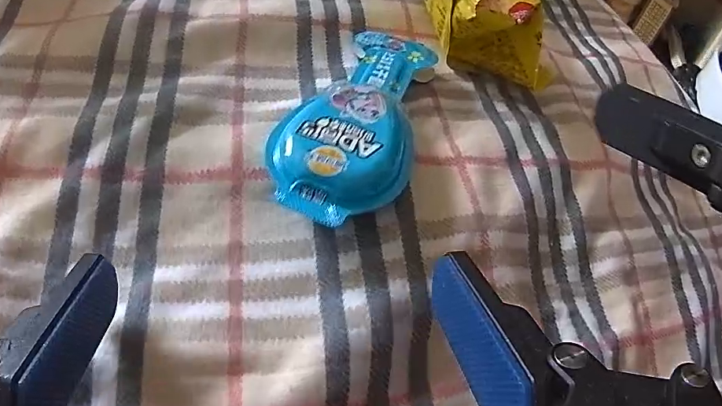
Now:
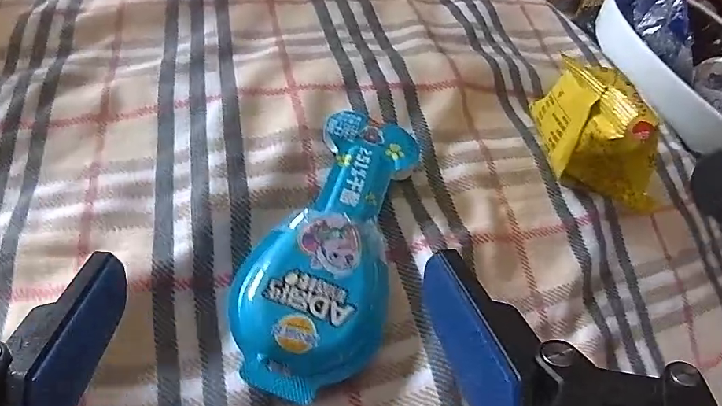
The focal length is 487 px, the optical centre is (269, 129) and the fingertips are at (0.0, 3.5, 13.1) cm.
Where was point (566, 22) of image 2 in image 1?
[677, 85]
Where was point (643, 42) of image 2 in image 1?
out of view
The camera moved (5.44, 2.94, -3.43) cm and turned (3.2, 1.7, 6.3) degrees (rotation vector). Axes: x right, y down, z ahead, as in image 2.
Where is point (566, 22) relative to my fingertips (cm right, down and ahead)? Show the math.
In image 1: (677, 85)
Lens distortion: too large to triangulate
Estimated depth ≈ 26.1 cm
Right of the camera ≈ 18.8 cm
Down from the camera ≈ -6.8 cm
From the fingertips = (right, down, depth) - fingertips = (18.8, -6.8, 26.1) - (0.0, 3.5, 13.1) = (18.8, -10.3, 13.0) cm
Would closing now pinch that exact spot? no
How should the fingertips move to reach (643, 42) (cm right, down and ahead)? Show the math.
In image 1: out of view, so can't triangulate
Estimated depth ≈ 22.4 cm
Right of the camera ≈ 22.4 cm
Down from the camera ≈ -5.2 cm
From the fingertips = (right, down, depth) - fingertips = (22.4, -5.2, 22.4) - (0.0, 3.5, 13.1) = (22.4, -8.7, 9.3) cm
Would closing now pinch that exact spot? no
